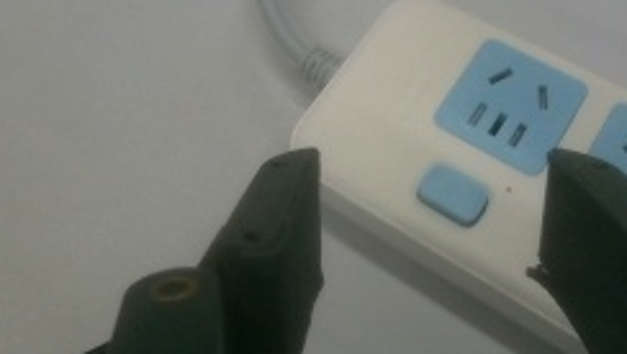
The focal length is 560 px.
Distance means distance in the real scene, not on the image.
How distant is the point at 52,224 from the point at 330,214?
93mm

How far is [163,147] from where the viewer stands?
0.662 feet

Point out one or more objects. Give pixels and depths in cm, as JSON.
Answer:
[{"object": "small blue switch", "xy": [450, 196], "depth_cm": 14.6}]

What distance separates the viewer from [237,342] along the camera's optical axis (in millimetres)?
76

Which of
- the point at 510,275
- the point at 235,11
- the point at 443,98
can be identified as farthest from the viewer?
the point at 235,11

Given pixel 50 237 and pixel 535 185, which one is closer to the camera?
pixel 535 185

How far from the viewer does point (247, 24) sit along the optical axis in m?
0.215

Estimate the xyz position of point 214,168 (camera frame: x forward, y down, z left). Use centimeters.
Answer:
(19.6, -0.3, 3.3)

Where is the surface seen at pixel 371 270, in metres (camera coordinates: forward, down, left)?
(0.174, 0.029, -0.018)

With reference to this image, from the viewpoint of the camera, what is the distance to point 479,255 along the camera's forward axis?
0.141 m

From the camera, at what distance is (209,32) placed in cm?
21.6

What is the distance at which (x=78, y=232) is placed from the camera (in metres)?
0.196

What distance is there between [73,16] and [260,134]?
9.6 centimetres

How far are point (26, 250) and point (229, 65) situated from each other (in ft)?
0.300

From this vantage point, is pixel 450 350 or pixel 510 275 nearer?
pixel 510 275

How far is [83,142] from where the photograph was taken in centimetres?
20.8

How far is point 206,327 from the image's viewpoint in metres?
0.065
